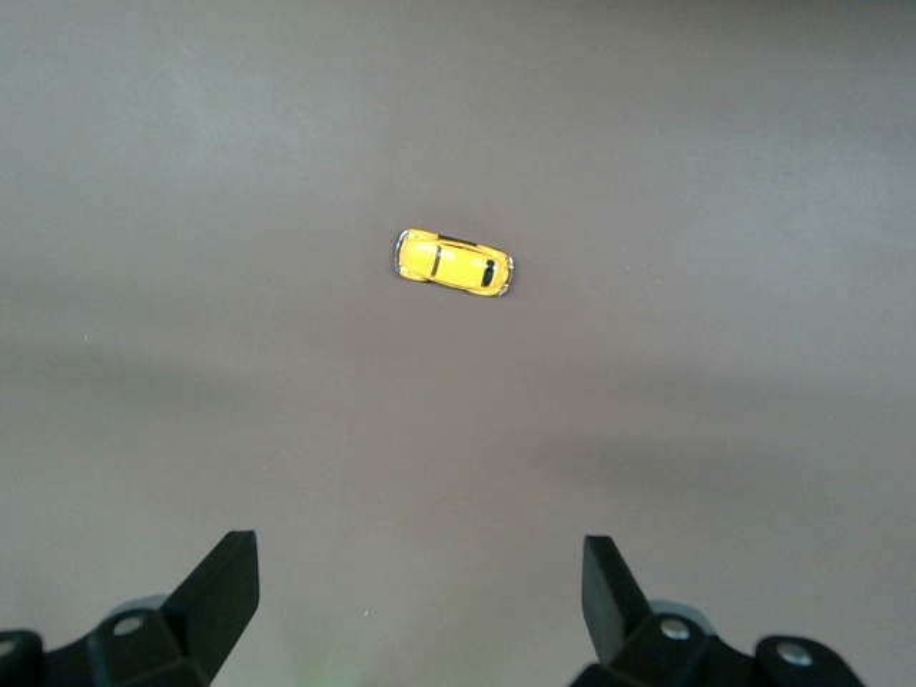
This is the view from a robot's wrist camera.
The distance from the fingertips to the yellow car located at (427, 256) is thirty-eight centimetres.
